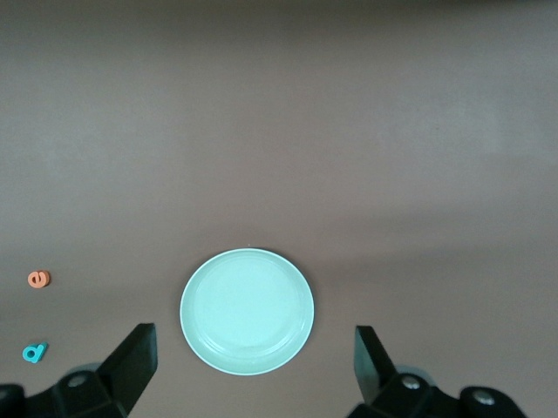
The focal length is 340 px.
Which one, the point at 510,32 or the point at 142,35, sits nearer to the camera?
the point at 142,35

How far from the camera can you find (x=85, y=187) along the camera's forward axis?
0.487 metres

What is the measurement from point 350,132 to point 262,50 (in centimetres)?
17.4

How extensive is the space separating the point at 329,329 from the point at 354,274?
0.098m

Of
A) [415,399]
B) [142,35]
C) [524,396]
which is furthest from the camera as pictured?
[524,396]

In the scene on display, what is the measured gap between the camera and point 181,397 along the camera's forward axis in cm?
53.5

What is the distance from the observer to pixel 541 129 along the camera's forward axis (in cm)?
52.2

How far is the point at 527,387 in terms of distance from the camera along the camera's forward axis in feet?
1.871

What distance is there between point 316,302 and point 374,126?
0.934ft

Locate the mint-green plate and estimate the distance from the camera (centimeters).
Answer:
(246, 311), 52.2 centimeters

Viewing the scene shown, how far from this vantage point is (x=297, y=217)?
51.3 cm

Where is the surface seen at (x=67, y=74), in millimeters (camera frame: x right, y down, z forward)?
(-299, -191, 468)

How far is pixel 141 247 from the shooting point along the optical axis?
50.3cm

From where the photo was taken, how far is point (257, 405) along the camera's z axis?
1.788ft

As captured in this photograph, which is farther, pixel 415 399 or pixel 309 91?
pixel 309 91

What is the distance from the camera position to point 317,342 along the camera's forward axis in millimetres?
539

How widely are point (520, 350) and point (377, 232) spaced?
324 millimetres

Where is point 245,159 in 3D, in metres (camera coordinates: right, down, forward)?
(-0.053, -0.075, 0.498)
